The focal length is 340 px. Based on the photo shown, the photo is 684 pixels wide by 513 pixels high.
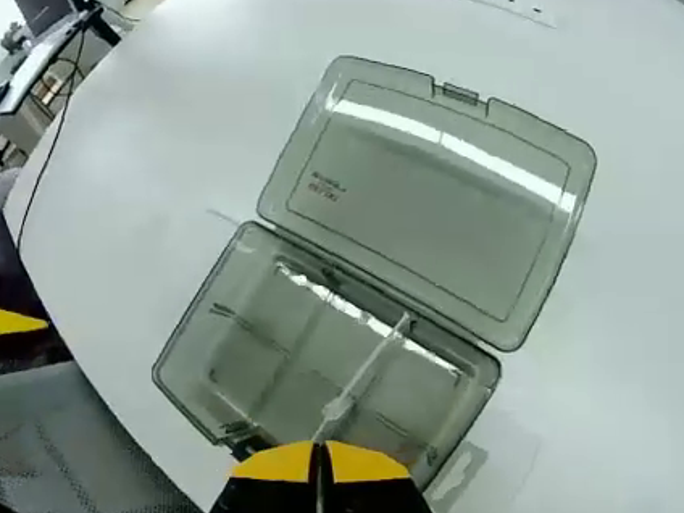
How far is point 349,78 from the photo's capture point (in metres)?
0.19

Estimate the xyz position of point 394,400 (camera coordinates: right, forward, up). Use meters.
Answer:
(0.032, 0.186, -0.084)

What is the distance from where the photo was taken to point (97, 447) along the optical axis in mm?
194

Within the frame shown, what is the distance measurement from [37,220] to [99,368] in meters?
0.29

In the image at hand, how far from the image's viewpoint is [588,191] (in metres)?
0.14

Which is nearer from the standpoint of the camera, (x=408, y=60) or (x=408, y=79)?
(x=408, y=79)

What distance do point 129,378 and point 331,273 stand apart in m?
0.19

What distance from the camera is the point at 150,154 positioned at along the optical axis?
1.021 feet

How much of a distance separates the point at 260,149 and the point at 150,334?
0.588 feet

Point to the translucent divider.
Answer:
[362, 375]

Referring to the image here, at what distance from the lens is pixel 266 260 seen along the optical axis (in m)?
0.23

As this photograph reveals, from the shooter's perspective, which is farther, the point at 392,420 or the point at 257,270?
the point at 257,270

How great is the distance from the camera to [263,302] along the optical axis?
0.22m

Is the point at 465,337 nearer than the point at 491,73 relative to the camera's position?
Yes

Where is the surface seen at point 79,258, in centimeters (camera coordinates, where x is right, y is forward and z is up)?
(-28.0, 28.7, 0.5)

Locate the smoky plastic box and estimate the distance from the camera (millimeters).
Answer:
[321,367], 201 millimeters

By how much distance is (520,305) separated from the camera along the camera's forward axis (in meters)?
0.15

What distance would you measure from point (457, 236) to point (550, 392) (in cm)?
11.4

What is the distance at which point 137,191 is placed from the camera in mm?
296
